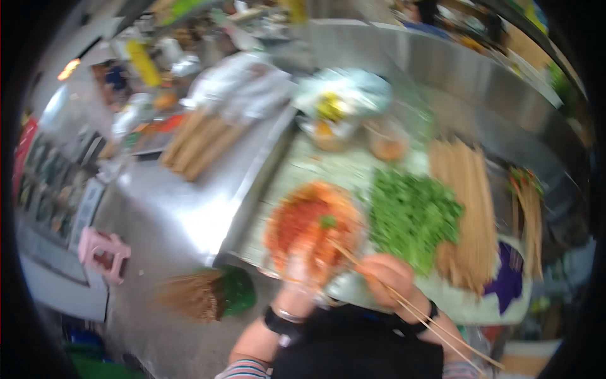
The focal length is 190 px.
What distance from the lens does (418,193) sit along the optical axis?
1.317ft

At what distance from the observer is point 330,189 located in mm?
432

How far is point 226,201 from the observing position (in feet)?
1.569

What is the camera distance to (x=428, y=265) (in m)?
0.353

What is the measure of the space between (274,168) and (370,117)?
29.3 cm

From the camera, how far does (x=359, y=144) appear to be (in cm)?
52.4

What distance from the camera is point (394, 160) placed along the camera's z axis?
0.501 metres

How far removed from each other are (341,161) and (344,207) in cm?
18.5

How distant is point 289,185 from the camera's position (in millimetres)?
520

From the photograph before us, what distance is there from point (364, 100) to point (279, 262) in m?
0.409

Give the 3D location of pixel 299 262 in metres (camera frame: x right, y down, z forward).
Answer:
(-0.012, 0.118, 0.307)

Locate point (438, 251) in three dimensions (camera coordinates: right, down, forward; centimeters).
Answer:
(30.4, 13.7, 35.6)

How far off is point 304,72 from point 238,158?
315 mm

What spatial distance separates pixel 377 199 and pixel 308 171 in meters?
0.211

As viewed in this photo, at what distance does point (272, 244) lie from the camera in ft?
1.318

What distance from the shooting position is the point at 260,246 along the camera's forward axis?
0.453 metres

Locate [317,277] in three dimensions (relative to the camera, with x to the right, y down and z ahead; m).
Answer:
(0.019, 0.146, 0.307)
